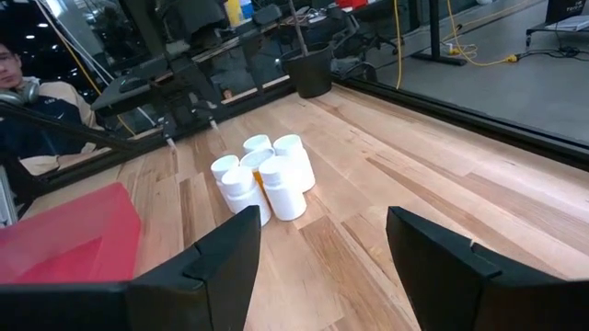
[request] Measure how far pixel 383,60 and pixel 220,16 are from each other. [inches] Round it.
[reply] about 140 in
